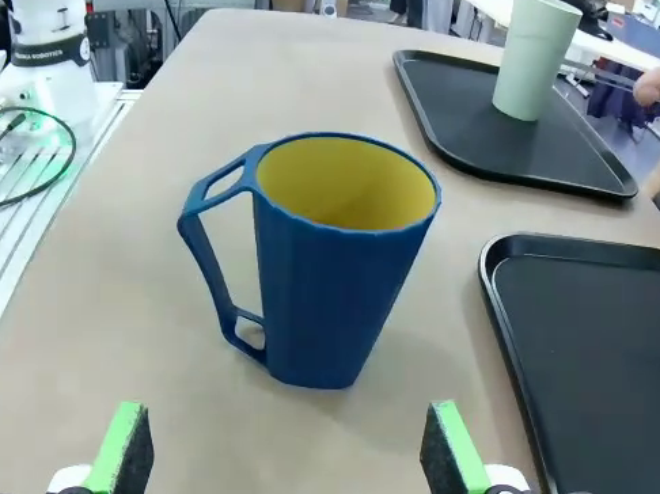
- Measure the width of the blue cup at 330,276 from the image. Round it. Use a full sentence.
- The physical width of the blue cup at 330,276 comes out to 10 centimetres.
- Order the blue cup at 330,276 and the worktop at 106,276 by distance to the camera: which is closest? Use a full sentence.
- Looking at the blue cup at 330,276 and the worktop at 106,276, the camera sits closer to the blue cup.
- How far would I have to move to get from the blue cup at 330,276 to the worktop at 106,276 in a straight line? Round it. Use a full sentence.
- The blue cup at 330,276 and the worktop at 106,276 sit about 18 centimetres from each other.
